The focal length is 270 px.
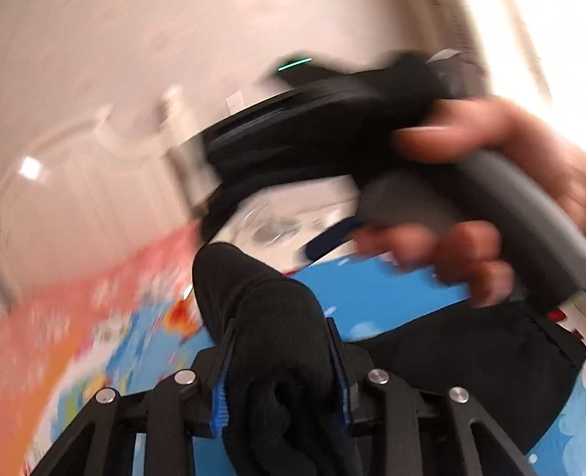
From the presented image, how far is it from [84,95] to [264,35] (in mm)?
701

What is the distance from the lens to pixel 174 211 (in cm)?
89.9

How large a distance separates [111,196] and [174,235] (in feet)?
1.00

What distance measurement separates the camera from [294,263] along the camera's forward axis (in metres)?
0.70

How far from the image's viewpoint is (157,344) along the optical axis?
1.606ft

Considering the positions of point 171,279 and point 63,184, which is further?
point 63,184

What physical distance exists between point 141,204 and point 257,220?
436 mm

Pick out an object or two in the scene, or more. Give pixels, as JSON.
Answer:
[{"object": "black pants", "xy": [281, 321]}]

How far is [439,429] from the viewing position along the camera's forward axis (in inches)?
2.11

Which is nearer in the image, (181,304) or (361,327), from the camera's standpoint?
(361,327)

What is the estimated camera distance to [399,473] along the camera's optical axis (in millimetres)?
36

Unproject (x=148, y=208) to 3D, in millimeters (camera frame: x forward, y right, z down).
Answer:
(880, -521, -113)

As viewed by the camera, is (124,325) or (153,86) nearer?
(124,325)

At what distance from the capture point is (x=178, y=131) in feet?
2.50

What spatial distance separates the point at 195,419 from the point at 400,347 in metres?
0.32

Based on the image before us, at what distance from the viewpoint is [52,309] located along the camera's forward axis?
2.588 feet

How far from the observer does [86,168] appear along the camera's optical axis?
782 millimetres

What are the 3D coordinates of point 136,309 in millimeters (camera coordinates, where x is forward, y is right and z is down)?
(633, -427, 187)
